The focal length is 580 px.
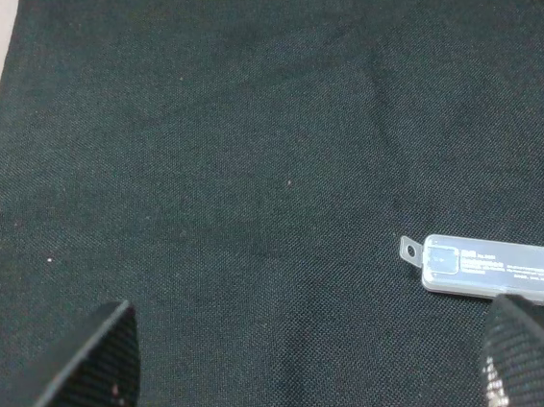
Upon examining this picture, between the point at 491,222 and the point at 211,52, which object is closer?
the point at 491,222

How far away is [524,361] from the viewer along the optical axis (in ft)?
0.340

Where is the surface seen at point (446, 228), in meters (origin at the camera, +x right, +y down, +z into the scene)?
(0.114, 0.017, 0.379)

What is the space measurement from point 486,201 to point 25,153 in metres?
0.328

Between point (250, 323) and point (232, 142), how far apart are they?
0.140 meters

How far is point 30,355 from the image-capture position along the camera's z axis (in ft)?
1.155

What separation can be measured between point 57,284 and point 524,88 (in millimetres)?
362

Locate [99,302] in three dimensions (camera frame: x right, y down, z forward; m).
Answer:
(-0.107, 0.062, 0.368)

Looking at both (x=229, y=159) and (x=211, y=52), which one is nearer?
(x=229, y=159)

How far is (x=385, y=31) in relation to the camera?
0.482m

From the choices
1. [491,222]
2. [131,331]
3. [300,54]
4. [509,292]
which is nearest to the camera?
[131,331]

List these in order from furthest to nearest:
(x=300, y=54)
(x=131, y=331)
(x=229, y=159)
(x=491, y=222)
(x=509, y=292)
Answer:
(x=300, y=54) → (x=229, y=159) → (x=491, y=222) → (x=509, y=292) → (x=131, y=331)

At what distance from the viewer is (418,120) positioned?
0.430m

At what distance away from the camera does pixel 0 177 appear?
42.0 centimetres

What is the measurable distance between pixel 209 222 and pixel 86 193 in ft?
0.296

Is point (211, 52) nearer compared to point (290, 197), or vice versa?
point (290, 197)

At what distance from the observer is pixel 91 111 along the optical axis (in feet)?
1.481

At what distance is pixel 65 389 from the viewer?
3.63 inches

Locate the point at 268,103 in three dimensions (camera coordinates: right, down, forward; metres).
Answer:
(-0.003, -0.077, 0.446)

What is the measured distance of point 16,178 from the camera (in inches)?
16.52

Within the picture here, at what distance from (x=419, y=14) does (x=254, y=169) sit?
0.680ft

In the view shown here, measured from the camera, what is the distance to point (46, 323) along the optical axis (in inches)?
14.27

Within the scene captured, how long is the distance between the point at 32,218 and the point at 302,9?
10.92 inches
